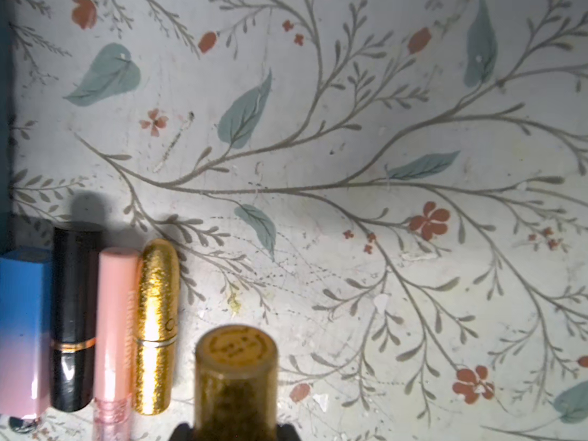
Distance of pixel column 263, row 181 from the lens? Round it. approx. 16 centimetres
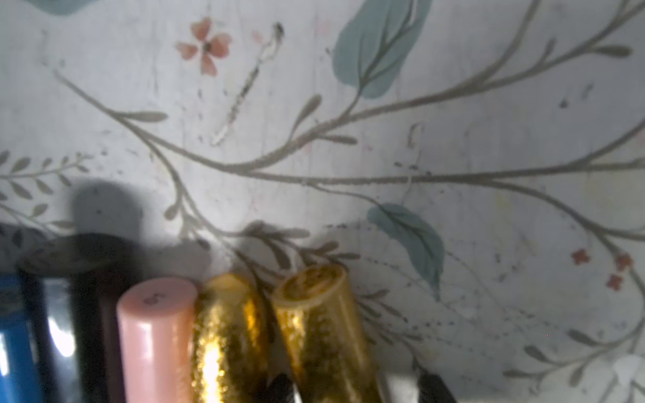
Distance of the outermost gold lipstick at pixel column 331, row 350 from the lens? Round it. approx. 8 centimetres
